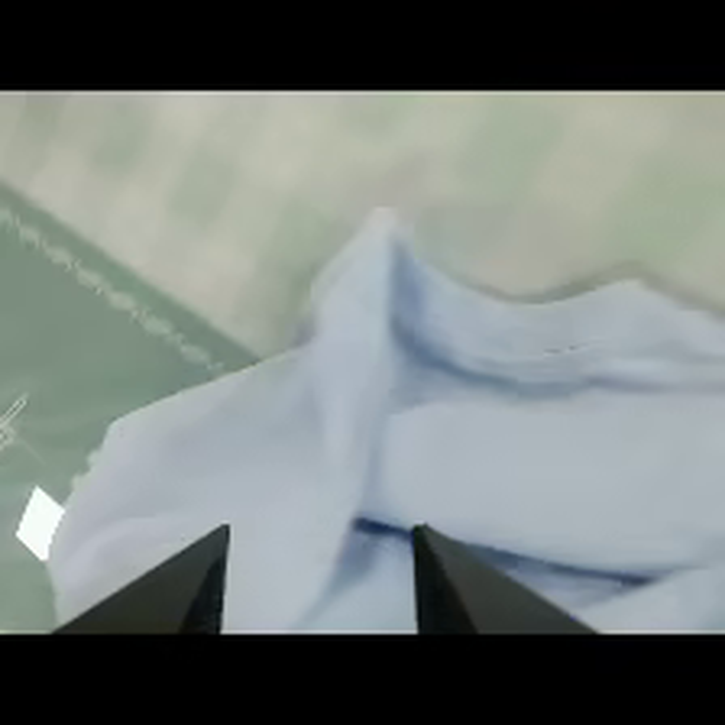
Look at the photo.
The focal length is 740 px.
<question>Between the point at (432, 208) and the point at (668, 461), which is further from where the shot was taken?</question>
<answer>the point at (432, 208)</answer>
<question>Compared with the point at (674, 202), is the point at (341, 150) closer to the camera? Yes or no?</question>
<answer>no</answer>
<question>What's the length of the vector from the point at (493, 328) to the point at (674, 202)?</question>
<answer>~8.7cm</answer>
<question>Check if the point at (56, 260) is closer to camera than the point at (493, 328). Yes or no?</question>
<answer>no</answer>
<question>depth of the point at (292, 296)</question>
<answer>~39.5cm</answer>
<question>What distance separates the point at (56, 260) from the point at (432, 208)?</question>
<answer>~26.5cm</answer>
